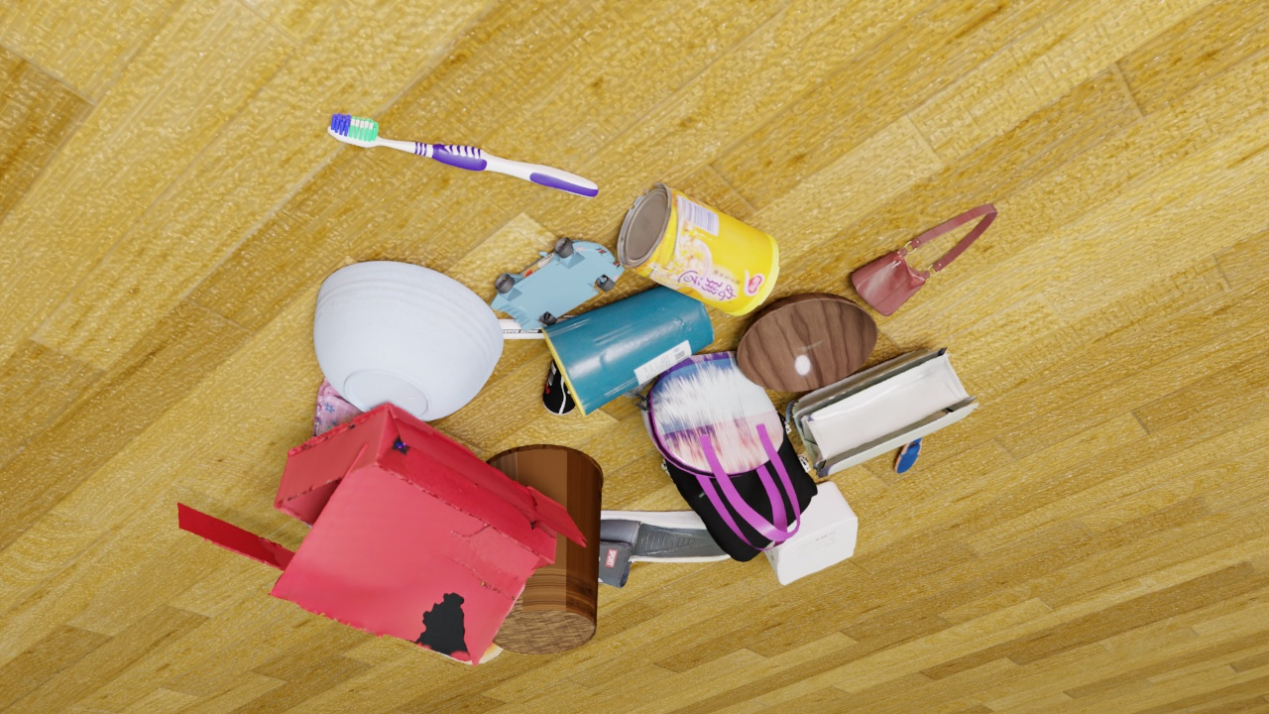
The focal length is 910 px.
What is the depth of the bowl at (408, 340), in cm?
71.3
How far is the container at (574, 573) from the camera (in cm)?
89.8
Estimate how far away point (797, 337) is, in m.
0.762
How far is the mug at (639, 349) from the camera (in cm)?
72.2
